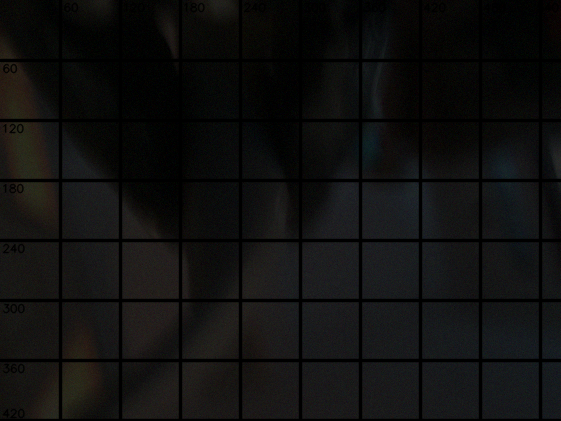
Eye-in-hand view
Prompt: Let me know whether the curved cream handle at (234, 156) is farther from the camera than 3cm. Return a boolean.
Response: True

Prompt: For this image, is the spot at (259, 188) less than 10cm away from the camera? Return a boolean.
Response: True

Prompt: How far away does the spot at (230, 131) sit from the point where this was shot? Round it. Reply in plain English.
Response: Roughly 7cm from the viewpoint.

